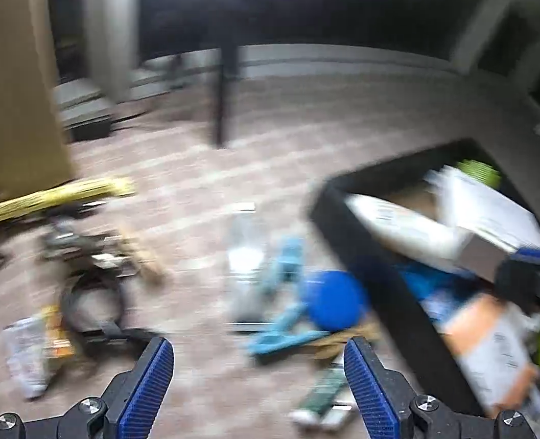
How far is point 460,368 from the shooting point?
174mm

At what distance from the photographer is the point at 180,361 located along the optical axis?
194 mm

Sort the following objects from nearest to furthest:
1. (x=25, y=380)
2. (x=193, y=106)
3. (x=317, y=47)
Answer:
(x=25, y=380), (x=193, y=106), (x=317, y=47)

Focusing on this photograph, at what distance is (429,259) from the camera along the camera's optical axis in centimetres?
24.4

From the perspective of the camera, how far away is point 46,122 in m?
0.21

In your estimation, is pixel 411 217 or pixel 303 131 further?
pixel 303 131

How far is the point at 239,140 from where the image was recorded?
12.99 inches

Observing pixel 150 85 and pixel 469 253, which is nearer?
pixel 469 253

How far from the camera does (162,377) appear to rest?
93 mm

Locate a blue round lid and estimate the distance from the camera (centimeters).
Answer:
(334, 300), 23.4 centimeters

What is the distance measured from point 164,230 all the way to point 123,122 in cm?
15.4

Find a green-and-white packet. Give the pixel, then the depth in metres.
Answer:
(322, 397), 0.186 metres

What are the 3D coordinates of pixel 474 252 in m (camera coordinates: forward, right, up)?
(0.216, 0.166, -0.022)

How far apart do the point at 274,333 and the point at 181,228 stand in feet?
0.38

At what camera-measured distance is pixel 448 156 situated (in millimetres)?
352

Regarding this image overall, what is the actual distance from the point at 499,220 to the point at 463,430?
0.26m

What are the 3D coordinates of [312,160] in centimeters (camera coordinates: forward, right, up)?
(33.7, 4.6, 6.4)

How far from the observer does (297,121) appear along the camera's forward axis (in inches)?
14.68

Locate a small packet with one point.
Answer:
(28, 362)

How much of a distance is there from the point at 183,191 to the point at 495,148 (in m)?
0.60
